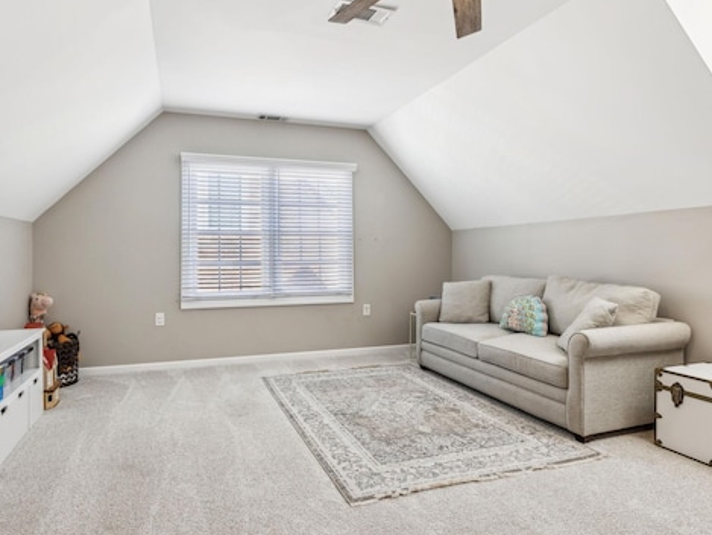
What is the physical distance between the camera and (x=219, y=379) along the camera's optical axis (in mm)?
4245

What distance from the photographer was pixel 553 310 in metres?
3.95

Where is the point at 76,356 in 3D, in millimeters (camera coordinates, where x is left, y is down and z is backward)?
(2399, 761, -3995)

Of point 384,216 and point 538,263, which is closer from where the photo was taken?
point 538,263

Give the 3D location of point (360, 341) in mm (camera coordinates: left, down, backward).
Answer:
(-39, 816, -5364)

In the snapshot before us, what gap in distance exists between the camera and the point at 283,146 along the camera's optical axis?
196 inches

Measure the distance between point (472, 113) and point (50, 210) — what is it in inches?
150

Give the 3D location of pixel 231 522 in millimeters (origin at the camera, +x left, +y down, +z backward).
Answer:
(534, 1083, -2036)

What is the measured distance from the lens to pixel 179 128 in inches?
182

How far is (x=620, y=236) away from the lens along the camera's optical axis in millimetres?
3827

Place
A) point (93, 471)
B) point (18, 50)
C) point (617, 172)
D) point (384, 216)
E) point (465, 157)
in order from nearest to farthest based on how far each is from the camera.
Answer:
point (18, 50) < point (93, 471) < point (617, 172) < point (465, 157) < point (384, 216)

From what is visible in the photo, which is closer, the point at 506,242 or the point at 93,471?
the point at 93,471

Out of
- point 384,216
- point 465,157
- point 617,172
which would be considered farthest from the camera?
point 384,216

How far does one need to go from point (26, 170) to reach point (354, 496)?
2.97 m

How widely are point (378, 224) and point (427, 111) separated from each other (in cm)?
147

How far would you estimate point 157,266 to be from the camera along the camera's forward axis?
455 cm

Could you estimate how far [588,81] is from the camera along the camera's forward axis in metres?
3.03

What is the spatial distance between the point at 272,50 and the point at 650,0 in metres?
2.22

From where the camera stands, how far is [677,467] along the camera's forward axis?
105 inches

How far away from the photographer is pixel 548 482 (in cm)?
246

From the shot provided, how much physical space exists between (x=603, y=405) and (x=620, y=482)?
0.59 metres

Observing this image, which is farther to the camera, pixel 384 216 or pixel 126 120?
pixel 384 216

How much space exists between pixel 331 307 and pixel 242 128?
2.10 meters
